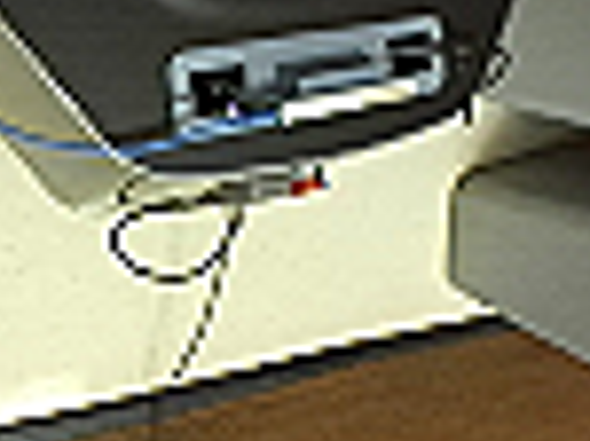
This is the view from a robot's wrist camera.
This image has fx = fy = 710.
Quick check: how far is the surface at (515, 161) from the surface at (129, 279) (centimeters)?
63.6
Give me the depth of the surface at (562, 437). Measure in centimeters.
140.0
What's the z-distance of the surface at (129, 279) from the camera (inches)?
33.4
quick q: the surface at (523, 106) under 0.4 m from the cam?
No.
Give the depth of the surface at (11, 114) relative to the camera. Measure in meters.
0.462
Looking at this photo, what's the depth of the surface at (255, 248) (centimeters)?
93.2
